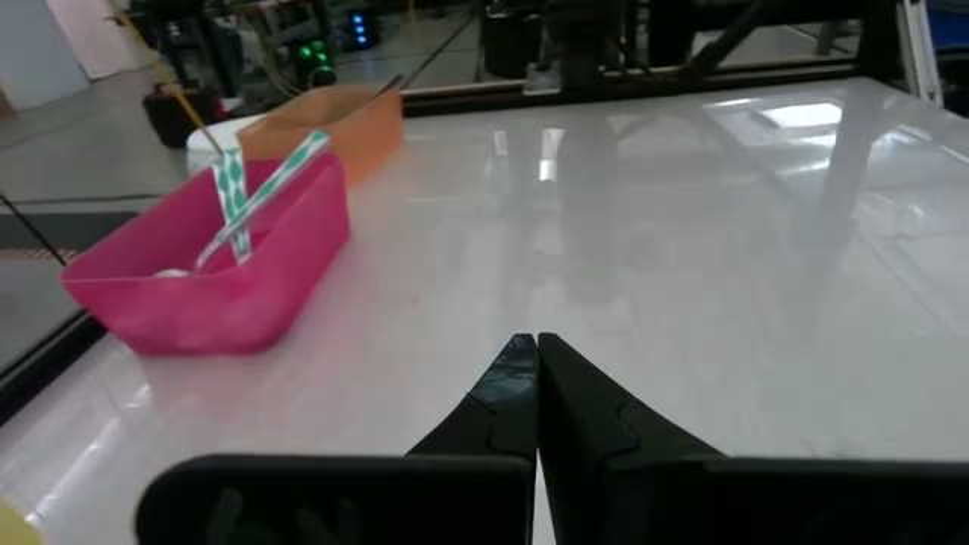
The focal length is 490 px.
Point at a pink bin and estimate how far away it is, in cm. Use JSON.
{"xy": [223, 311], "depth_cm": 29.7}
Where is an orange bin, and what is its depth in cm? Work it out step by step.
Position in the image: (352, 120)
Opposite edges: (238, 134), (401, 134)
Size in the image = 401 - 238 = 163 px
True size: about 18.0 cm
Distance = focal length * true size / size in the image = 490 * 18.0 / 163 = 54.1 cm
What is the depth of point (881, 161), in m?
0.407
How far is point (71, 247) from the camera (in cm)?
223.7
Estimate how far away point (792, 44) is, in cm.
72.0
